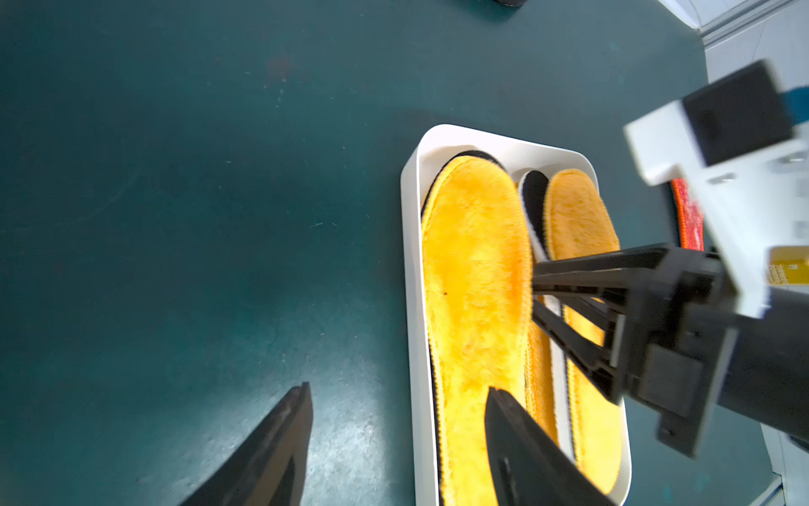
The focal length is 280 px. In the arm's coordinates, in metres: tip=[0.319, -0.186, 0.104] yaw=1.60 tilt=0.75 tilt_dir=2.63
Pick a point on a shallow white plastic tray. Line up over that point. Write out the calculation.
Shallow white plastic tray: at (448, 139)
Where the gripper would land: (337, 354)
Error right in the picture ~ 0.064 m
Error up in the picture ~ 0.133 m
Picture right, in the arm's axes = (cos(yaw), sin(yaw)) = (cos(1.60), sin(1.60)) = (-0.029, 1.000)
Picture up, in the arm's axes = (-sin(yaw), cos(yaw)) = (-1.000, -0.029)
Move = error right * picture right + error up * picture up = 0.064 * (-0.029, 1.000) + 0.133 * (-1.000, -0.029) = (-0.135, 0.060) m
Target = tip + move = (0.319, -0.186) + (-0.135, 0.060) = (0.184, -0.126) m
Distance to move = sqrt((-0.135)**2 + 0.060**2) = 0.148 m
Lined up before moving (within 0.02 m)? 0.148 >= 0.02, so no
